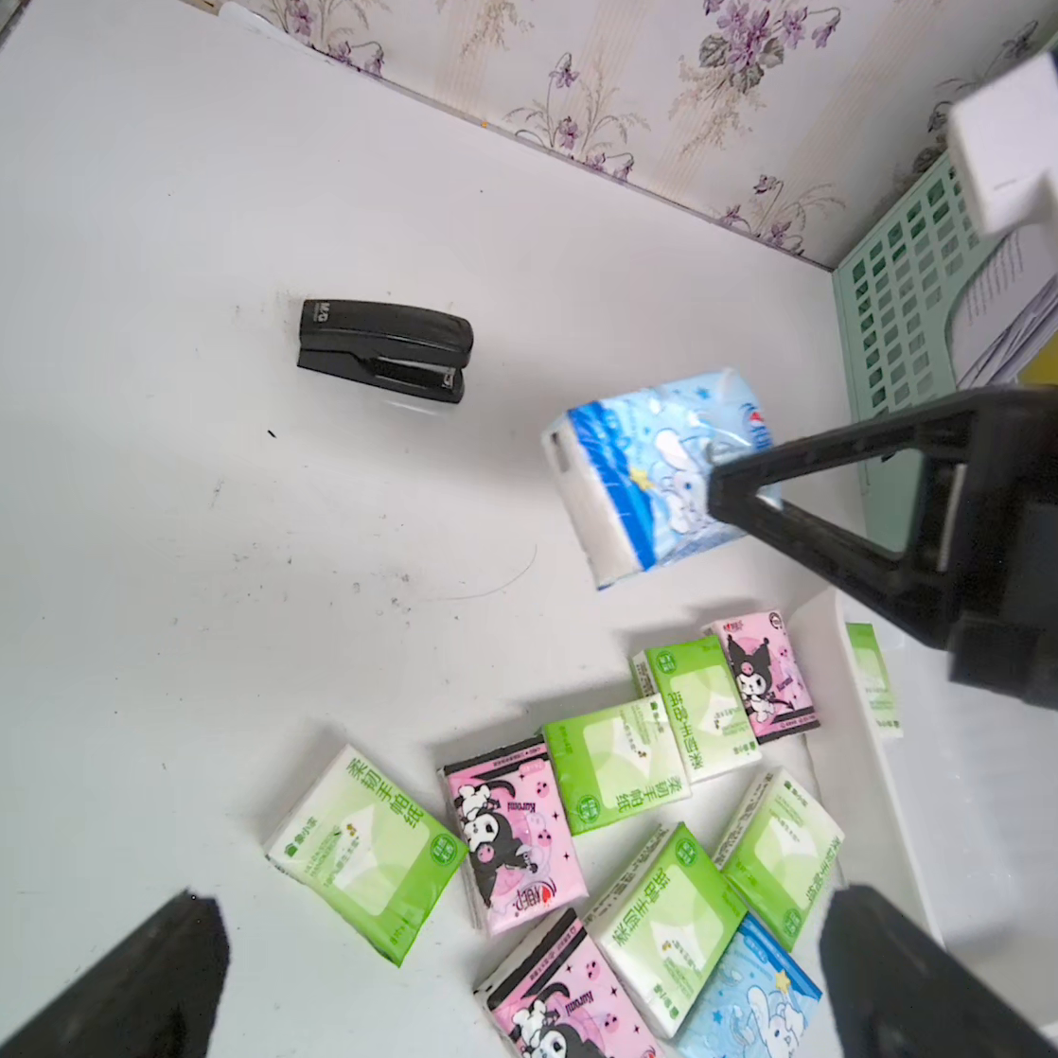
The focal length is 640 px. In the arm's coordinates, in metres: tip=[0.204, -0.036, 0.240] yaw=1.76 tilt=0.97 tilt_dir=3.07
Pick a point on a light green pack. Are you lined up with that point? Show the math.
Light green pack: at (360, 840)
Where the gripper would land, going straight down: (357, 901)
Error right in the picture: about -0.001 m
Error up in the picture: about 0.022 m
Picture right, in the arm's axes = (cos(yaw), sin(yaw)) = (cos(1.76), sin(1.76)) = (-0.188, 0.982)
Picture up, in the arm's axes = (-sin(yaw), cos(yaw)) = (-0.982, -0.188)
Move = error right * picture right + error up * picture up = -0.001 * (-0.188, 0.982) + 0.022 * (-0.982, -0.188) = (-0.021, -0.005) m
New position = tip + move = (0.204, -0.036) + (-0.021, -0.005) = (0.183, -0.041) m
Length of the move = sqrt((-0.021)^2 + (-0.005)^2) = 0.022 m
Lined up (within 0.02 m)? 0.022 >= 0.02, so no
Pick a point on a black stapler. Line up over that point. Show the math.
Black stapler: at (397, 347)
Where the gripper would land, going straight down: (357, 901)
Error right in the picture: about -0.007 m (measured parallel to the ground, though from here the point appears right of the landing spot)
Error up in the picture: about 0.275 m
Picture right, in the arm's axes = (cos(yaw), sin(yaw)) = (cos(1.76), sin(1.76)) = (-0.188, 0.982)
Picture up, in the arm's axes = (-sin(yaw), cos(yaw)) = (-0.982, -0.188)
Move = error right * picture right + error up * picture up = -0.007 * (-0.188, 0.982) + 0.275 * (-0.982, -0.188) = (-0.269, -0.059) m
New position = tip + move = (0.204, -0.036) + (-0.269, -0.059) = (-0.065, -0.095) m
Length of the move = sqrt((-0.269)^2 + (-0.059)^2) = 0.275 m
Lined up before the move (within 0.02 m)? 0.275 >= 0.02, so no
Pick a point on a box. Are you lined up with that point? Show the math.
Box: at (668, 915)
Where the gripper would land, going straight down: (357, 901)
Error right in the picture: about 0.148 m
Error up in the picture: about -0.007 m
Picture right, in the arm's axes = (cos(yaw), sin(yaw)) = (cos(1.76), sin(1.76)) = (-0.188, 0.982)
Picture up, in the arm's axes = (-sin(yaw), cos(yaw)) = (-0.982, -0.188)
Move = error right * picture right + error up * picture up = 0.148 * (-0.188, 0.982) + (-0.007) * (-0.982, -0.188) = (-0.021, 0.147) m
New position = tip + move = (0.204, -0.036) + (-0.021, 0.147) = (0.183, 0.111) m
Length of the move = sqrt((-0.021)^2 + 0.147^2) = 0.148 m
Lined up (within 0.02 m)? 0.148 >= 0.02, so no
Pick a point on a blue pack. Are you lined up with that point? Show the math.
Blue pack: at (738, 1037)
Where the gripper would land, going straight down: (357, 901)
Error right in the picture: about 0.182 m
Error up in the picture: about -0.056 m
Picture right, in the arm's axes = (cos(yaw), sin(yaw)) = (cos(1.76), sin(1.76)) = (-0.188, 0.982)
Picture up, in the arm's axes = (-sin(yaw), cos(yaw)) = (-0.982, -0.188)
Move = error right * picture right + error up * picture up = 0.182 * (-0.188, 0.982) + (-0.056) * (-0.982, -0.188) = (0.021, 0.189) m
New position = tip + move = (0.204, -0.036) + (0.021, 0.189) = (0.225, 0.153) m
Length of the move = sqrt(0.021^2 + 0.189^2) = 0.190 m
Lined up (within 0.02 m)? 0.190 >= 0.02, so no
